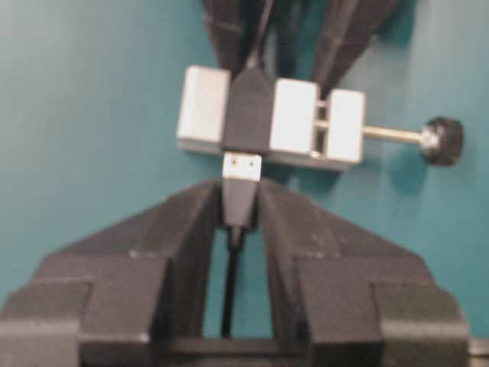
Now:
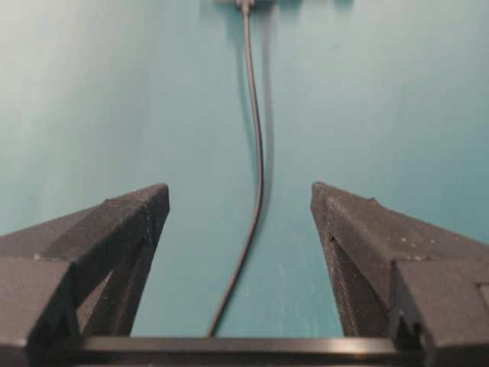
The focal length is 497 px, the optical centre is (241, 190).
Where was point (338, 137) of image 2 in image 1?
out of view
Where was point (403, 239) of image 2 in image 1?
on the gripper
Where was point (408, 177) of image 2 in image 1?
out of view
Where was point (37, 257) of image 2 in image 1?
on the gripper
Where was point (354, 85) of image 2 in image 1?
out of view
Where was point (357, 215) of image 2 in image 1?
on the gripper
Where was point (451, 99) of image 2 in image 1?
out of view
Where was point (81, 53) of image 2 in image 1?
out of view
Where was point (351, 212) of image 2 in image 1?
on the gripper
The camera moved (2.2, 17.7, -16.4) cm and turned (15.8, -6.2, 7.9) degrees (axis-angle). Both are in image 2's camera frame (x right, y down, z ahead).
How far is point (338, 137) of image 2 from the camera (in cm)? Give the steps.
Match in image 1: out of view, so can't triangulate
Depth ≈ 29.0 cm
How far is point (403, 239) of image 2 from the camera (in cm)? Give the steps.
Match in image 1: it moves with the camera, so can't triangulate
Depth ≈ 9.2 cm
